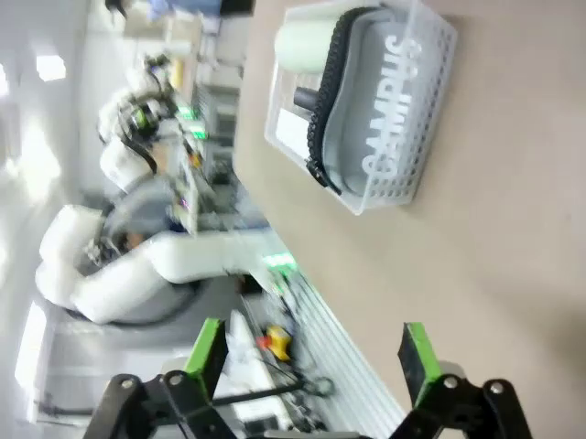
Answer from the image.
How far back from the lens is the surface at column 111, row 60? The camera is 3970 millimeters from the surface at column 111, row 60.
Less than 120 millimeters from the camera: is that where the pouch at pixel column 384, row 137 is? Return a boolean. false
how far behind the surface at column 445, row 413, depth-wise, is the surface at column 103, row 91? The surface at column 103, row 91 is farther by 4031 millimeters.
